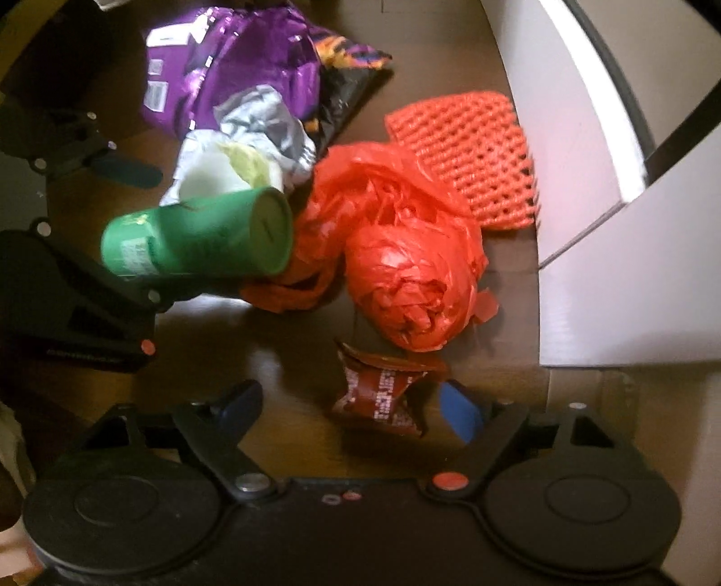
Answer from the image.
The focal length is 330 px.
Depth reading at the surface at (350, 248)?
=> Maybe 18.8 centimeters.
Depth reading at the surface at (335, 129)?
=> Maybe 23.4 centimeters.
Depth reading at the surface at (422, 158)?
=> Maybe 19.9 centimeters.
Depth reading at the surface at (164, 88)?
=> Maybe 20.8 centimeters.
